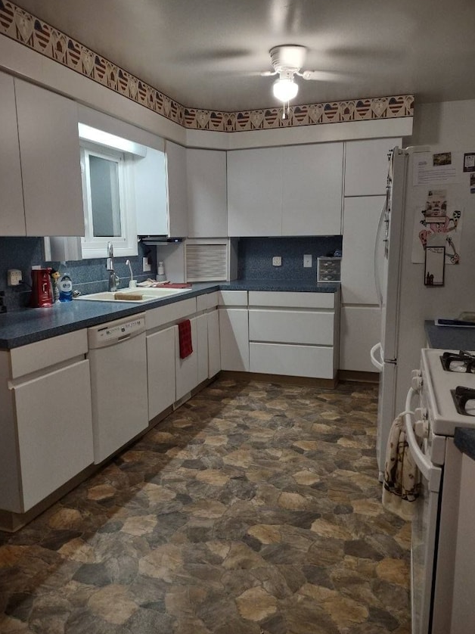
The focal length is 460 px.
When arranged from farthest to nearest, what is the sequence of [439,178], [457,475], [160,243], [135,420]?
[160,243] → [135,420] → [439,178] → [457,475]

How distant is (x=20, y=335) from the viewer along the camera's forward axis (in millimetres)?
1930

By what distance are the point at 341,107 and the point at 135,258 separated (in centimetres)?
221

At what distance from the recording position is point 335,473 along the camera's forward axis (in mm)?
2576

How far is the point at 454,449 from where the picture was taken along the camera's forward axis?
1.06 meters

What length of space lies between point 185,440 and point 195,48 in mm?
2469

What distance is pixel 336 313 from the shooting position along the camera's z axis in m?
4.02

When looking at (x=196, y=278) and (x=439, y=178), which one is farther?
(x=196, y=278)

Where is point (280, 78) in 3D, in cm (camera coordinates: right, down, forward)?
(30, -164, 313)

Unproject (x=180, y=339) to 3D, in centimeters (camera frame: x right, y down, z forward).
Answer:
(-43, 17, 343)

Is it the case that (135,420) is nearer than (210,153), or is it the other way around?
(135,420)

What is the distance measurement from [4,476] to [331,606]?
1.44 meters

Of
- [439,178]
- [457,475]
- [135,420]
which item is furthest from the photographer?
[135,420]

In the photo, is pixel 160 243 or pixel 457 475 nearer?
pixel 457 475

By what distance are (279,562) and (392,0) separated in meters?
2.62

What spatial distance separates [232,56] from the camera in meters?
2.89

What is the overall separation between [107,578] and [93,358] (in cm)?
105

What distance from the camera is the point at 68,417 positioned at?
2251 millimetres

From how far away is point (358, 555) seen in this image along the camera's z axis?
191cm

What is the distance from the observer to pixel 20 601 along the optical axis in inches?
66.1

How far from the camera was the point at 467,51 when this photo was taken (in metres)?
2.81

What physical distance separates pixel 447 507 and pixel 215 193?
12.1 ft

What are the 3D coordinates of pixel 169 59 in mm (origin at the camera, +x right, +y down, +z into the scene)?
(-438, -1667, 2948)
